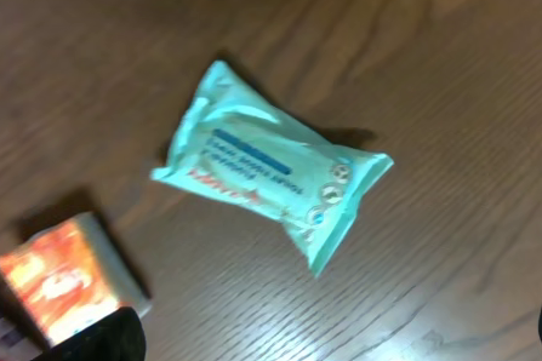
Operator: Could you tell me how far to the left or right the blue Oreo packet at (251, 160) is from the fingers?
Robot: 0.046 m left.
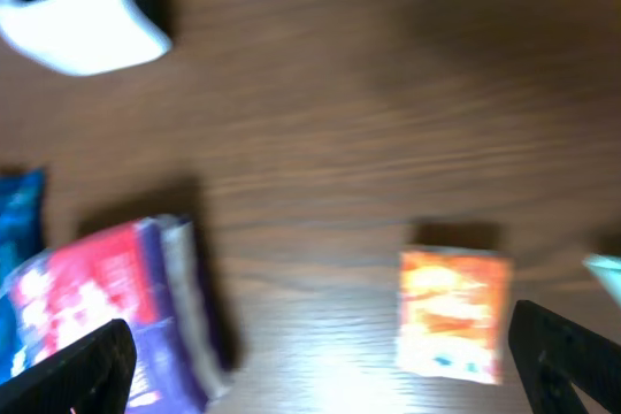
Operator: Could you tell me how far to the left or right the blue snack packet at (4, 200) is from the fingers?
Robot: 0.242 m left.
